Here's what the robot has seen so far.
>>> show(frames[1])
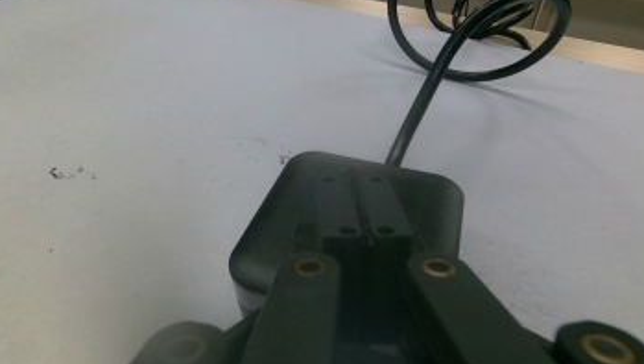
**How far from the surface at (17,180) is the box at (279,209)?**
19.2 cm.

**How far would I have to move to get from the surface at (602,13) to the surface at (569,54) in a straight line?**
108.5 cm.

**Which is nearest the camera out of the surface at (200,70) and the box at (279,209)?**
The box at (279,209).

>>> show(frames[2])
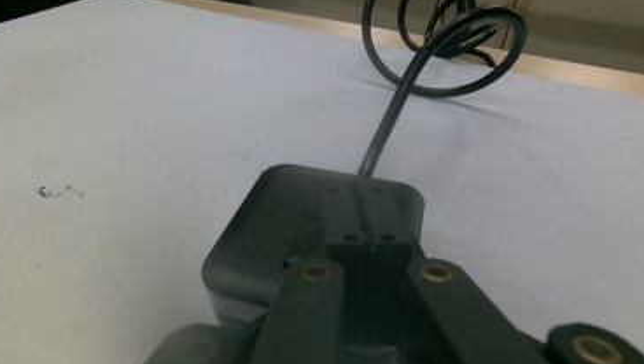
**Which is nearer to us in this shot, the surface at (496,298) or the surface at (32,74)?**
The surface at (496,298).

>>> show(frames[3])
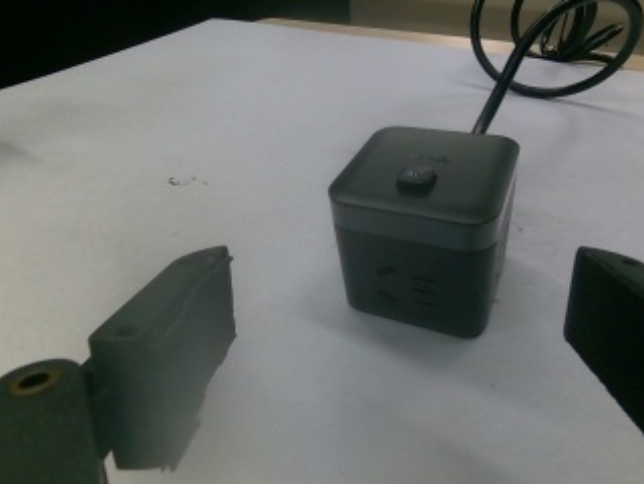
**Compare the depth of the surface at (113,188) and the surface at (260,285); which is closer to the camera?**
The surface at (260,285).

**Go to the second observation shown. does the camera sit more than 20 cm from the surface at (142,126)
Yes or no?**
Yes.

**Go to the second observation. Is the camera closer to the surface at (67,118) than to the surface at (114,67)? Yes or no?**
Yes.

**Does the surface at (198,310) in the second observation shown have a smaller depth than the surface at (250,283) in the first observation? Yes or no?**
No.

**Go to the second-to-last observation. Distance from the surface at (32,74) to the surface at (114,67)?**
7.3 cm.

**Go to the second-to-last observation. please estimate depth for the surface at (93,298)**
16.5 cm.

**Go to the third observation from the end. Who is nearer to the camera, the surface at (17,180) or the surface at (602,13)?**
The surface at (17,180).

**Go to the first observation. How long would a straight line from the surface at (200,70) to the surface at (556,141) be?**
25.2 cm.

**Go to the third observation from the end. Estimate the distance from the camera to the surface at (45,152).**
23.7 cm.

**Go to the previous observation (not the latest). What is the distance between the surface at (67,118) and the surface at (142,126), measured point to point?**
6.5 cm.

